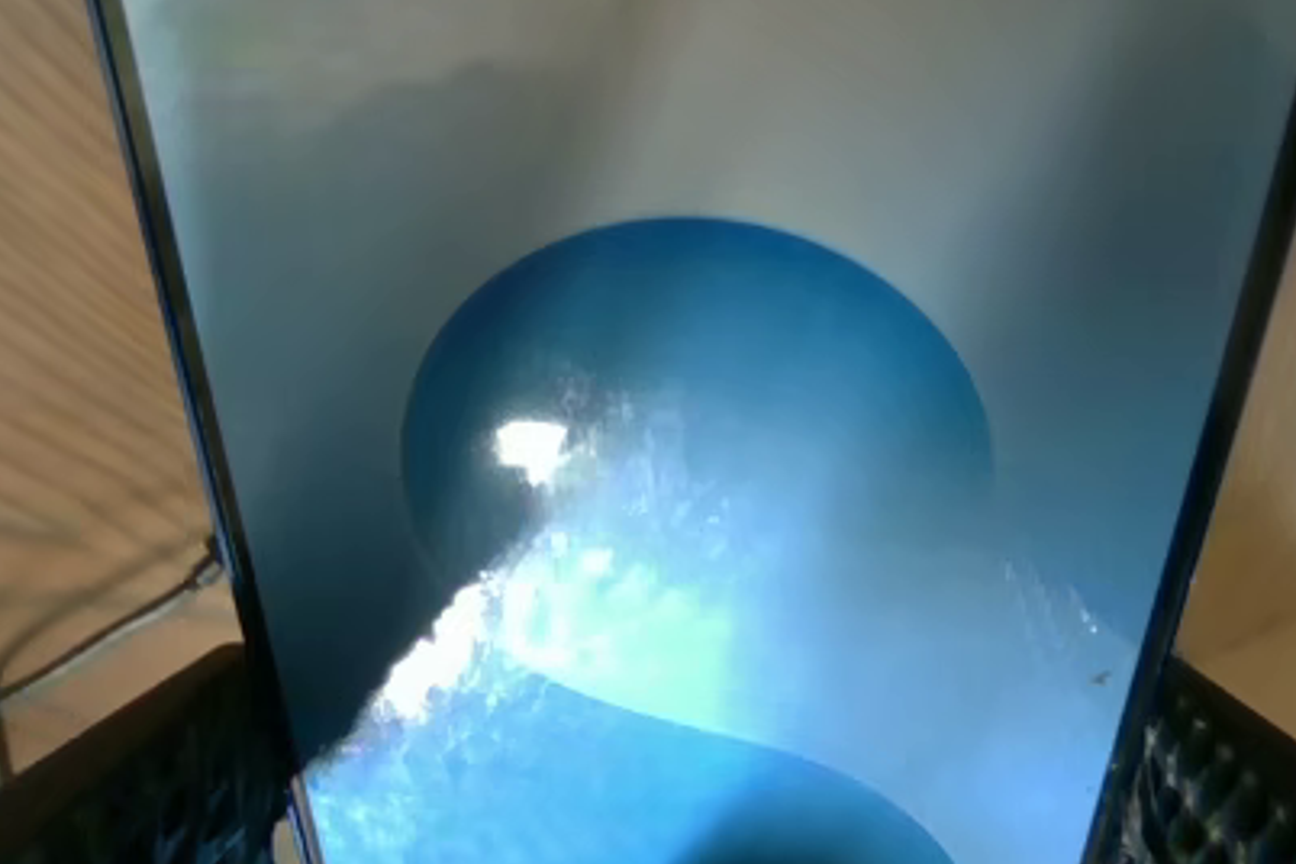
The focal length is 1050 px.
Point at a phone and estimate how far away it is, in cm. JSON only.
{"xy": [723, 101], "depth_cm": 6.7}
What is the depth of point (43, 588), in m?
0.27
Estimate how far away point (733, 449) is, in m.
0.08
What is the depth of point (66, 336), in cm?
20.6
